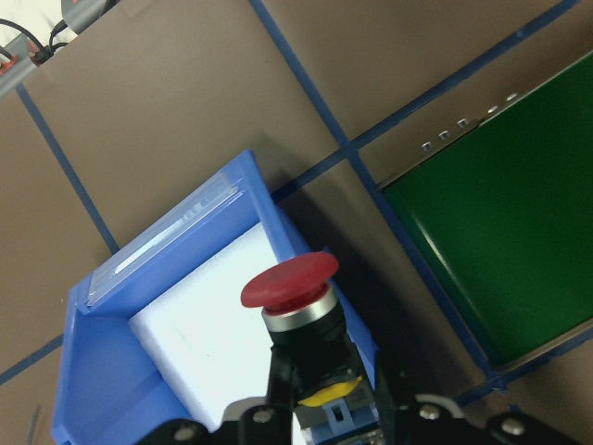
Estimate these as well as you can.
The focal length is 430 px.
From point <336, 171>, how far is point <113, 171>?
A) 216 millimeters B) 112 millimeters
A)
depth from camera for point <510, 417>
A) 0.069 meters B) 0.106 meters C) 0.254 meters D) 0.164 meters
B)
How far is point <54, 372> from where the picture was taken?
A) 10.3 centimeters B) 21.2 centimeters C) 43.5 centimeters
C)
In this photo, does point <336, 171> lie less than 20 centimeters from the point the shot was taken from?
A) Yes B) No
B)
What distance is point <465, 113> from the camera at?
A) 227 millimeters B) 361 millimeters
B)
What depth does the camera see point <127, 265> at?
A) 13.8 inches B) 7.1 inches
A)
